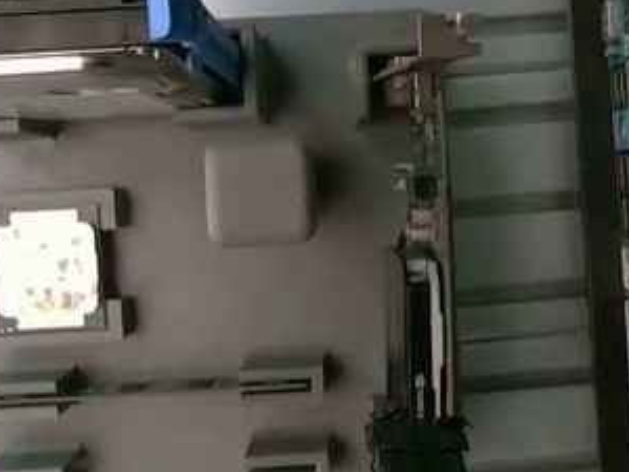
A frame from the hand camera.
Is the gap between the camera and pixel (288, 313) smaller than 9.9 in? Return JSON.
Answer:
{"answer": false}
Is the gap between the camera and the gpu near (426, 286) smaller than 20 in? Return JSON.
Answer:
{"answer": true}
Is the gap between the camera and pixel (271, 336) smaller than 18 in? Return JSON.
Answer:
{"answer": true}
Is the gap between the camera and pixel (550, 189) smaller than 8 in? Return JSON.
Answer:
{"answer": false}
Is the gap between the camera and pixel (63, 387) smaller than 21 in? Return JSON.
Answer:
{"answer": true}
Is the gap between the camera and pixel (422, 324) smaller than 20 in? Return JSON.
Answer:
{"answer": true}
